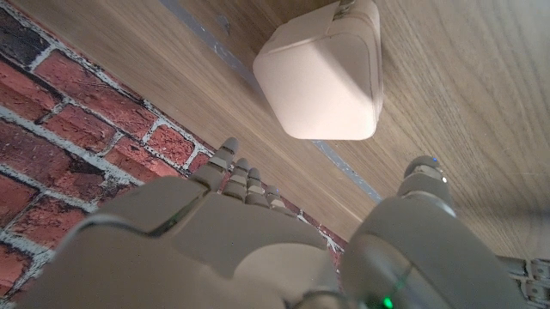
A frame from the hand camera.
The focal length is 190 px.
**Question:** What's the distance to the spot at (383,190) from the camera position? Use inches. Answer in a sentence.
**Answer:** From where the picture was taken, the spot at (383,190) is about 13.1 inches away.

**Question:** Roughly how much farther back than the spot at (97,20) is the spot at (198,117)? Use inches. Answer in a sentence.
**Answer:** The depth of the spot at (198,117) minus the depth of the spot at (97,20) comes out to 4.3 inches.

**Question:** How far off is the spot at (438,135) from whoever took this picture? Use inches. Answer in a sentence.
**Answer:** Along the camera's viewing axis, the spot at (438,135) is 8.1 inches out.

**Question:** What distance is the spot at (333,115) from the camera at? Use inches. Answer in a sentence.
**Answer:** The spot at (333,115) appears at a camera distance of 6.7 inches.

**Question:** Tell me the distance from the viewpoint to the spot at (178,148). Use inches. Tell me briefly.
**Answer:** The depth of the spot at (178,148) is 16.9 inches.

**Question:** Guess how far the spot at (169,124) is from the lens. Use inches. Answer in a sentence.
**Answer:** By my estimate, the spot at (169,124) is 16.8 inches from the camera.

